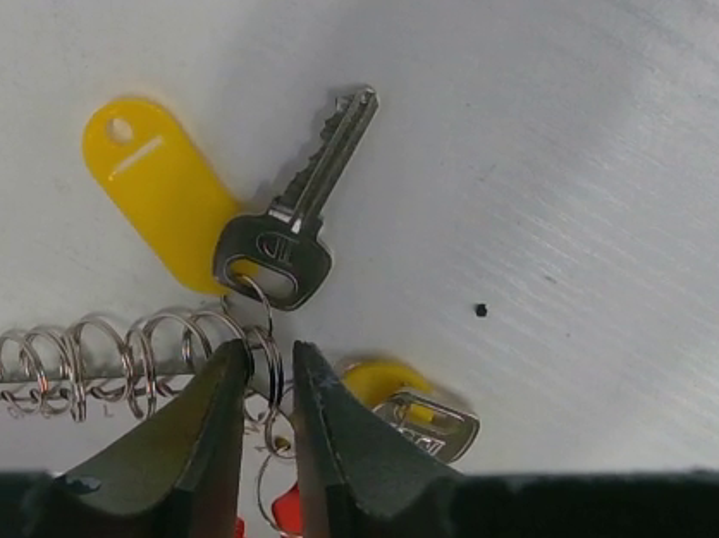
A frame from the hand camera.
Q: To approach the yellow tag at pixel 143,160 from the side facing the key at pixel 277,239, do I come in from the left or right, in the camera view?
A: right
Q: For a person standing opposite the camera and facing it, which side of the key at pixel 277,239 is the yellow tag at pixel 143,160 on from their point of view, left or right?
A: right
